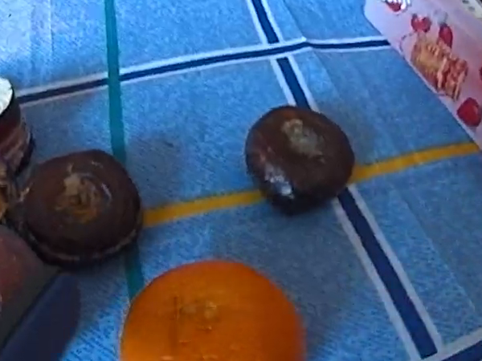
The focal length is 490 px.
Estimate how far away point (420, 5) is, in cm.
21.1
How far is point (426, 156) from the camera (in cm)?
18.9
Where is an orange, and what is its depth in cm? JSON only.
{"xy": [212, 338], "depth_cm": 10.0}
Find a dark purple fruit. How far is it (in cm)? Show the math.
Pixel: (301, 160)
Endpoints: (270, 110), (326, 200)
Apparent span = sqrt((326 - 270)^2 + (200 - 110)^2) = 106 px
Real span ≈ 3.6 cm
Distance = focal length * real span / apparent span = 490 * 3.6 / 106 = 16.6 cm
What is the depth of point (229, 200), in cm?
16.8
